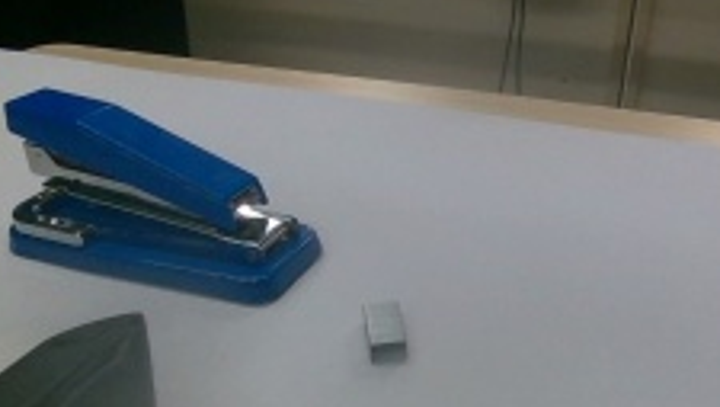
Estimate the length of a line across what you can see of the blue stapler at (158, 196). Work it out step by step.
Physical span ~ 5.9 cm
Endpoints: (140, 279), (172, 135)
Span in pixels = sqrt((172 - 140)**2 + (279 - 135)**2) = 148 px
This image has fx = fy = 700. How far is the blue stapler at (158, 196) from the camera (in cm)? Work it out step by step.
Distance = focal length * physical span / span in pixels = 700 * 5.9 / 148 = 27.9 cm
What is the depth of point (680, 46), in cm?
139.0
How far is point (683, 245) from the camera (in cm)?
29.6
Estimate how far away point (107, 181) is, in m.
0.286
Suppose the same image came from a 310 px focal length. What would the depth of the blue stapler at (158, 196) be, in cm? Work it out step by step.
Distance = focal length * physical span / span in pixels = 310 * 5.9 / 148 = 12.4 cm
